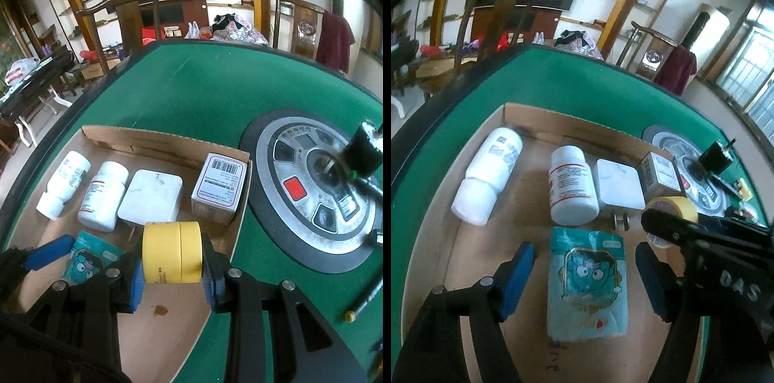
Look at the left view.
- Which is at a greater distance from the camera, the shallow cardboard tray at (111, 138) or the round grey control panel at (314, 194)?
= shallow cardboard tray
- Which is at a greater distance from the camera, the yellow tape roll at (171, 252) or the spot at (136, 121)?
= spot at (136, 121)
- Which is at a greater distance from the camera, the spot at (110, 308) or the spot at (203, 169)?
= spot at (203, 169)
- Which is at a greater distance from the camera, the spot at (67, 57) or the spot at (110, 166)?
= spot at (67, 57)
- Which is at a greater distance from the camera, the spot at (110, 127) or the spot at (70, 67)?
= spot at (70, 67)
